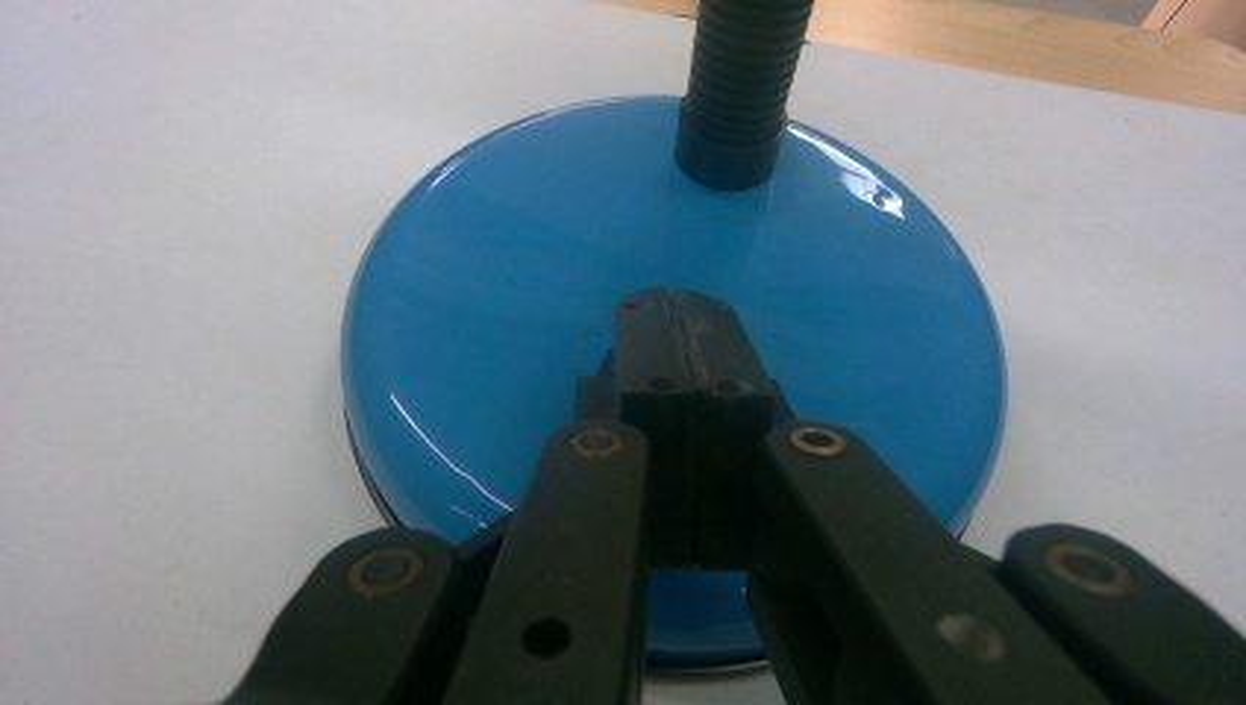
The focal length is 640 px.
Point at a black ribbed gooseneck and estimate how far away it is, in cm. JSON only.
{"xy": [750, 30], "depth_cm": 12.6}
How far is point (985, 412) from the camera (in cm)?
12.2
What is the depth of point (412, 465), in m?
0.110
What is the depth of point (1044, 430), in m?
0.145
